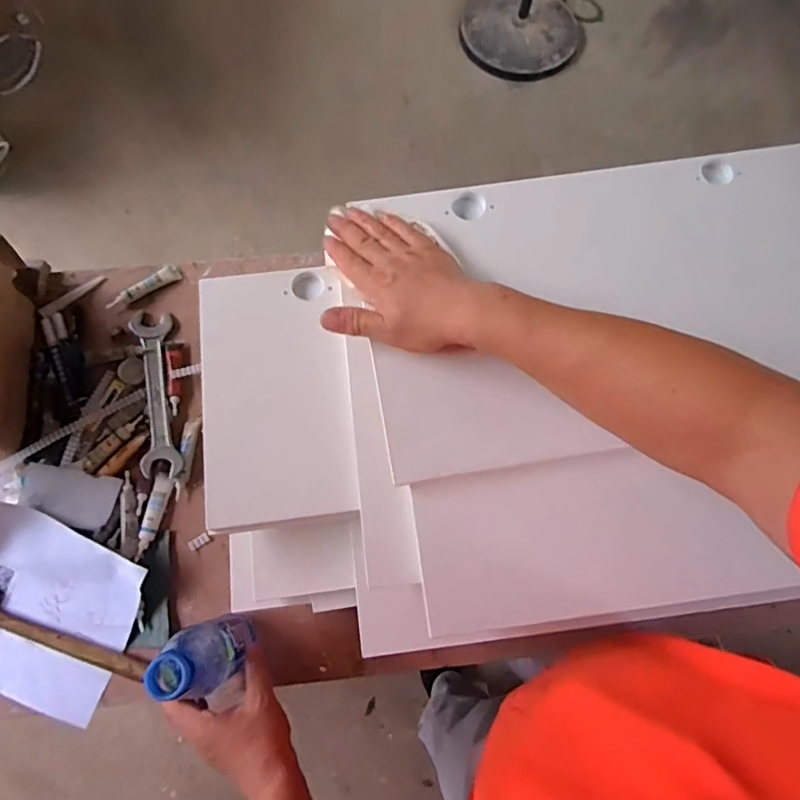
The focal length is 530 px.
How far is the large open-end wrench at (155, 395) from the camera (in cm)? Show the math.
Opposite edges: (141, 310), (152, 478)
Real size across the line of sight ≈ 23.0 cm
Size in the image = √((152 − 141)² + (478 − 310)²) = 168 px
Distance from the camera = focal length × real size ÷ size in the image = 530 × 23.0 ÷ 168 = 72.6 cm
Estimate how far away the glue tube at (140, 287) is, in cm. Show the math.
Opposite edges: (106, 306), (180, 269)
Real size across the line of sight ≈ 12.2 cm
Size in the image = √((180 − 106)² + (306 − 269)²) = 83 px
Distance from the camera = focal length × real size ÷ size in the image = 530 × 12.2 ÷ 83 = 77.9 cm
